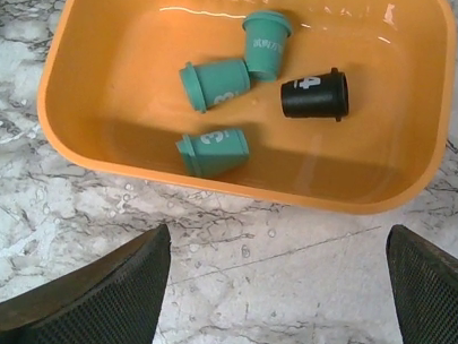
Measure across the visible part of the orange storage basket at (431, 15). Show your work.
Real size ≈ 24.3 cm
Edge pixels: (53, 40), (450, 99)
Apparent size = √((450 − 53)² + (99 − 40)²) = 401 px
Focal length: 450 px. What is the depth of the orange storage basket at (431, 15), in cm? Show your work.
Depth = focal length × real size / apparent size = 450 × 24.3 / 401 = 27.3 cm
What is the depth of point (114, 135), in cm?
32.4
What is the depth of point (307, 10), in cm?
32.7
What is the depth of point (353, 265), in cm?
30.1
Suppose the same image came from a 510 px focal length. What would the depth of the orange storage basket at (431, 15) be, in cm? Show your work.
Depth = focal length × real size / apparent size = 510 × 24.3 / 401 = 30.9 cm
